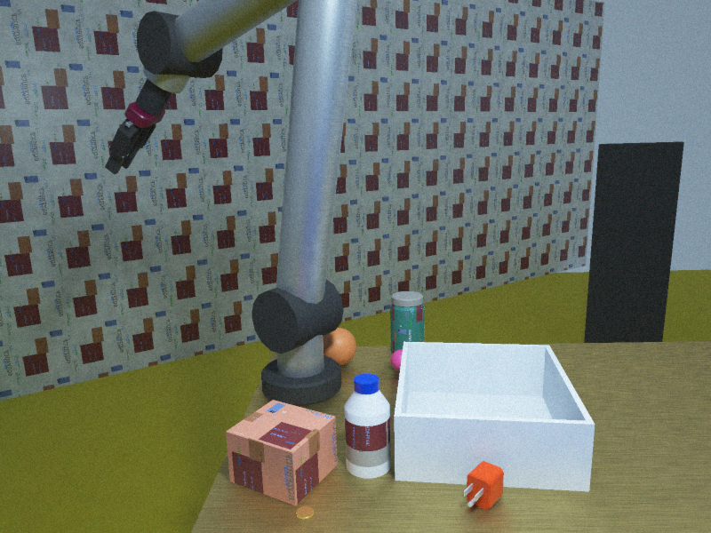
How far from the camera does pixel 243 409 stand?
276.9cm

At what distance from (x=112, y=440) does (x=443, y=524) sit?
7.764 ft

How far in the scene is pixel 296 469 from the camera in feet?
1.938

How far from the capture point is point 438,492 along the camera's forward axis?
614mm

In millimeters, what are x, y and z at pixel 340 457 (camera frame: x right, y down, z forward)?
(-19, 241, 687)

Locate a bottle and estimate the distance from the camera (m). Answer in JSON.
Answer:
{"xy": [367, 429], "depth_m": 0.628}

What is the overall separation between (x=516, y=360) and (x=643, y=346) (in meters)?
0.354

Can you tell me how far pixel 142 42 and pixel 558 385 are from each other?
85.2 cm

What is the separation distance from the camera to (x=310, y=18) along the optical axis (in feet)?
2.234

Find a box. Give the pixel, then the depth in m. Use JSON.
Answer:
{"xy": [282, 450], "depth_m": 0.589}

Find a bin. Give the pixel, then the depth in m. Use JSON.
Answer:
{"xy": [490, 439], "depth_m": 0.609}

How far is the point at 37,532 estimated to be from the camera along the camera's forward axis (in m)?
1.926

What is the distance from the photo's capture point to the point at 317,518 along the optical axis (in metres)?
0.577

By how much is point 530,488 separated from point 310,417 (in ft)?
0.868

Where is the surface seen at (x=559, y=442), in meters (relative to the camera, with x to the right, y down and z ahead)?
(0.225, 0.195, 0.599)

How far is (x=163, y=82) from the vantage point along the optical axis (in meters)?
0.944

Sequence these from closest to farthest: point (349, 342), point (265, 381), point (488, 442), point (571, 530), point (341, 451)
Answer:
point (571, 530) < point (488, 442) < point (341, 451) < point (265, 381) < point (349, 342)

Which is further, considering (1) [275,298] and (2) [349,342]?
(2) [349,342]

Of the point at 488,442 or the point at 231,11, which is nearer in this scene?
the point at 488,442

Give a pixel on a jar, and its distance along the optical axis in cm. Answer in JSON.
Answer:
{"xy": [406, 319], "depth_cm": 95.9}

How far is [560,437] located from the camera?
1.961ft
